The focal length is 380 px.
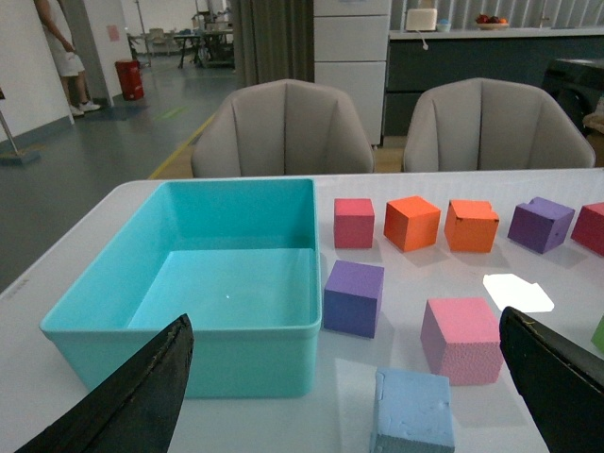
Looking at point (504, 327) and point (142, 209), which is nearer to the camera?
point (504, 327)

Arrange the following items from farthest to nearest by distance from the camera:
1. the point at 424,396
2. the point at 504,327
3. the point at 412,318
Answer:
the point at 412,318, the point at 424,396, the point at 504,327

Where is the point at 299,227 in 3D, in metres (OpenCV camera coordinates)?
(-0.003, -0.007, 0.617)

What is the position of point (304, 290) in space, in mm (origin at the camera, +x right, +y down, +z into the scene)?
(4, 79, 514)

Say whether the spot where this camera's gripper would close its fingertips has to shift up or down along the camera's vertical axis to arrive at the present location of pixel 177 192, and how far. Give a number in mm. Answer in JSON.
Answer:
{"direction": "up", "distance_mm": 83}

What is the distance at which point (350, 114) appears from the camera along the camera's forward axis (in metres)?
1.000

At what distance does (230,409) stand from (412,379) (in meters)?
0.175

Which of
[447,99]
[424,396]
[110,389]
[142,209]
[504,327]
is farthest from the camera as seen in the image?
[447,99]

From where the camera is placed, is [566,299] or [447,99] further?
[447,99]

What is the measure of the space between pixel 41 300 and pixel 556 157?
1.156 meters

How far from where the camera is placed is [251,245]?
0.613 m

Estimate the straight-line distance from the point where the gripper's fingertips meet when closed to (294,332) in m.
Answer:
0.216

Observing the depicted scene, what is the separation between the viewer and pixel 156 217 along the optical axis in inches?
21.96

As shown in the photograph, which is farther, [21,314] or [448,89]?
[448,89]

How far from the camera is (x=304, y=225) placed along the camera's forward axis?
614 millimetres

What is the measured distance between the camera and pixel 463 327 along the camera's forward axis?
1.168 feet

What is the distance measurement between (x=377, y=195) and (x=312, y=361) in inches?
19.57

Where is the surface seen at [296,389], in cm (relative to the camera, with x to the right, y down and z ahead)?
(-0.5, 15.0, 36.0)

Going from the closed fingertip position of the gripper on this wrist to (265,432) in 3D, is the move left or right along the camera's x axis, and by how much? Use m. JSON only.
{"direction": "left", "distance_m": 0.042}

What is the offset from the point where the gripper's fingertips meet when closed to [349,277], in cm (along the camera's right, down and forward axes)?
(4.6, 3.1, 32.8)

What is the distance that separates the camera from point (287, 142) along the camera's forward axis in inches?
42.34

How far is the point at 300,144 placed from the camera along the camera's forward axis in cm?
106.0

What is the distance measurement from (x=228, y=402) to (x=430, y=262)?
0.349 meters

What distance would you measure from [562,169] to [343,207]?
61.7 cm

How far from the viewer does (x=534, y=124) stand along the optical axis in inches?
39.94

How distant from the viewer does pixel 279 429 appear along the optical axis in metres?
0.342

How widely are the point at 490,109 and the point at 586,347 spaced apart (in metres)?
0.814
